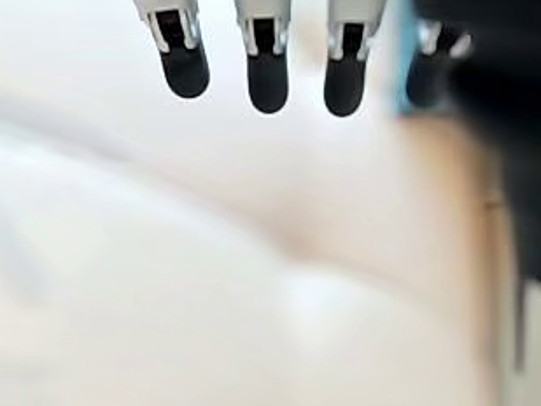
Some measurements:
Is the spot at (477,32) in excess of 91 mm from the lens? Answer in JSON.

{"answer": false}

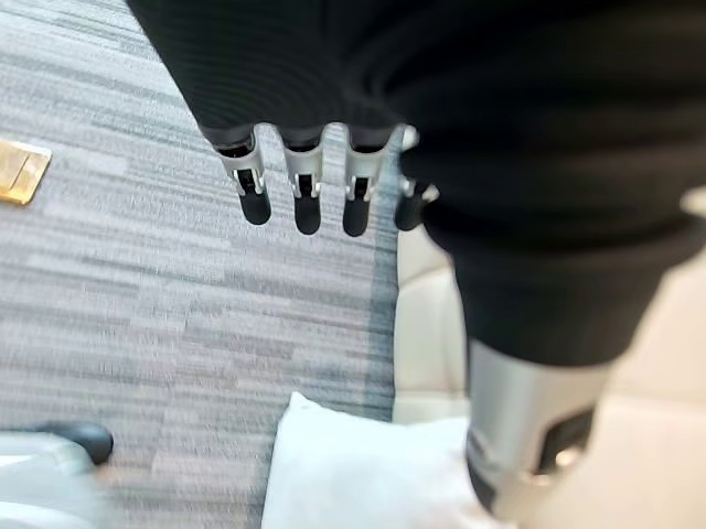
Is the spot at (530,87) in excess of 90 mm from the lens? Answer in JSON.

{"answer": false}

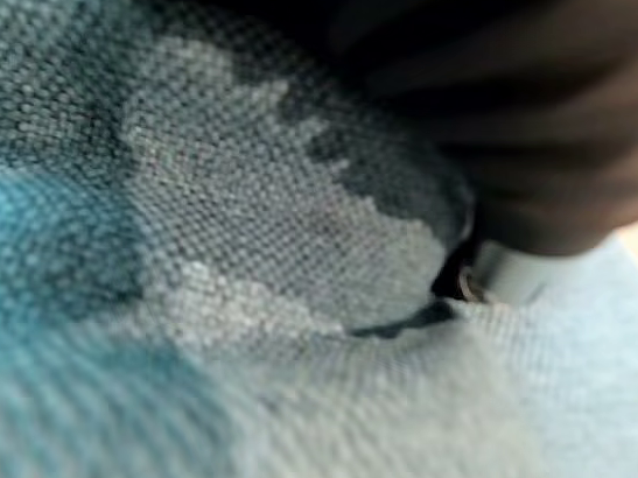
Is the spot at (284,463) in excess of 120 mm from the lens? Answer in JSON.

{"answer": false}

